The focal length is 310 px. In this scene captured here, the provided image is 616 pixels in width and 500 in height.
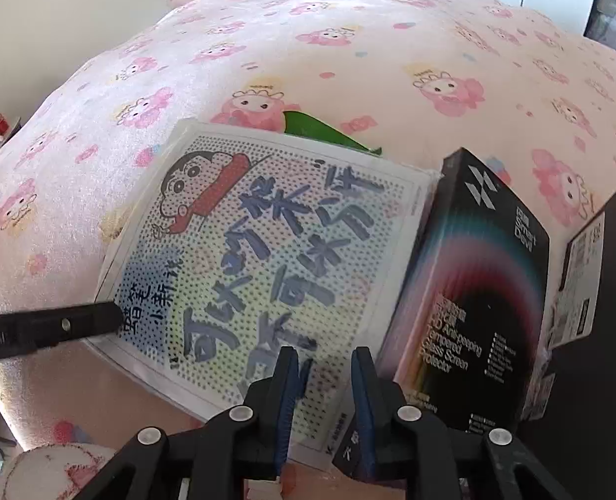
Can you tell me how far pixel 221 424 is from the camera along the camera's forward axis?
0.070 meters

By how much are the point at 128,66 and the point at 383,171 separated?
53.3cm

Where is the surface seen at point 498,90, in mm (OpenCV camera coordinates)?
(223, -199, 278)

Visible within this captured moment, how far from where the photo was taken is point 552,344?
13.4 cm

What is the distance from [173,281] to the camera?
162 mm

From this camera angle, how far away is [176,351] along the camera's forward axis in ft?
0.488

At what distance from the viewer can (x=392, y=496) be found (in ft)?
0.416

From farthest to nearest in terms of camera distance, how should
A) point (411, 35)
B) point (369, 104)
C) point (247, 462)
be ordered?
point (411, 35) → point (369, 104) → point (247, 462)

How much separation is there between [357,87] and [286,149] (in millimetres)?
159

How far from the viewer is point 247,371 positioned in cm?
14.0

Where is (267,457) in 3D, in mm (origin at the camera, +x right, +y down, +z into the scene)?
(-11, 52, 64)

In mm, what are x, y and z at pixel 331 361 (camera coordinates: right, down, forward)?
(11, 53, 138)

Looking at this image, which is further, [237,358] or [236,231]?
[236,231]

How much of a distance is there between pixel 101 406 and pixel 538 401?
10.79 inches

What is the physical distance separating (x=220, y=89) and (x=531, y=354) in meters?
0.375

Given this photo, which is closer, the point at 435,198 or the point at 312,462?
the point at 312,462

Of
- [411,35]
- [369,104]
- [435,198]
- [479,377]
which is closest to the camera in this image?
[479,377]

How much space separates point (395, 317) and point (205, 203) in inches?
4.99

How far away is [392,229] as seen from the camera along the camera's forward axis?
0.158 m

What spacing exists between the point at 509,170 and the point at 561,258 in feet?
0.291

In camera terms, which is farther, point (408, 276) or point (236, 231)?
point (236, 231)

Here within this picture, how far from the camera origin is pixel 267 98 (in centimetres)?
28.3

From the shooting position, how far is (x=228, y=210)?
0.567 feet
